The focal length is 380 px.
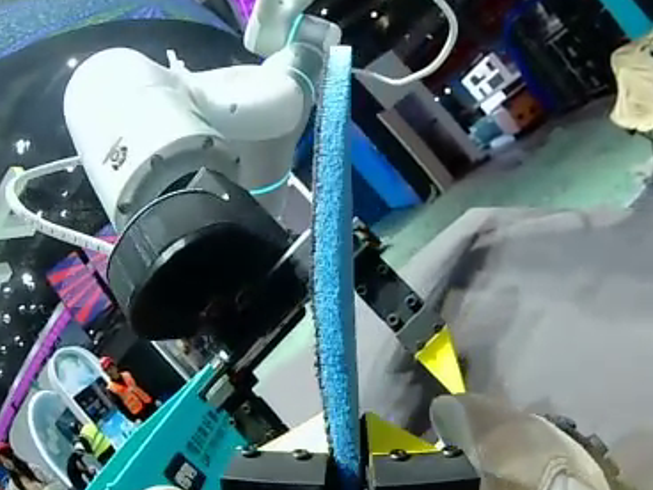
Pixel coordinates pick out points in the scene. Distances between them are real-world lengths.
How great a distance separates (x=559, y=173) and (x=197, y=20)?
469.1cm

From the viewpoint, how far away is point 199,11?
421.9 cm

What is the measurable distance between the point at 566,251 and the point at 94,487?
2.762ft

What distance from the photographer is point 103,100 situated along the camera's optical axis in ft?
0.74

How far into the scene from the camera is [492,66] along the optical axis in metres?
4.73

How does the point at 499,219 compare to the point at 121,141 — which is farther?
the point at 499,219

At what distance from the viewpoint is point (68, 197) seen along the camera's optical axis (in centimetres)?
560.1

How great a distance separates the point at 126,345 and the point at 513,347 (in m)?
6.94

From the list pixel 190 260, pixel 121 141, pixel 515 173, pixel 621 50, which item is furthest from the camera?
pixel 515 173

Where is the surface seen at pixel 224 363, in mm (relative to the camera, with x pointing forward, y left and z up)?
(203, 60, -66)

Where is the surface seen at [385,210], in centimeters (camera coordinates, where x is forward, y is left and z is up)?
(634.3, -100.3, 59.6)

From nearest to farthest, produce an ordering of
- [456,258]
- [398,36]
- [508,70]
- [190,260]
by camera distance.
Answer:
[190,260]
[456,258]
[508,70]
[398,36]

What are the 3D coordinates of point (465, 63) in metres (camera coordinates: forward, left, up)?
(5.022, -2.049, 2.853)

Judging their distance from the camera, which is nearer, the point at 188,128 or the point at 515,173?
the point at 188,128

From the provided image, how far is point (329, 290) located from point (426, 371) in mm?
331

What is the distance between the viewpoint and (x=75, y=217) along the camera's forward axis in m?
5.81

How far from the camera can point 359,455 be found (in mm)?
83

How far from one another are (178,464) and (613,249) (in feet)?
1.87

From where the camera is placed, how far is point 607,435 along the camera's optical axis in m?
0.14

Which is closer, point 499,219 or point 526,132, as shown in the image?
point 499,219

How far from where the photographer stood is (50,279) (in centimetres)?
556.6

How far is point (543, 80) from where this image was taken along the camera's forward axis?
165.55 inches

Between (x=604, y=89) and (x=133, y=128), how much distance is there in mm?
5206
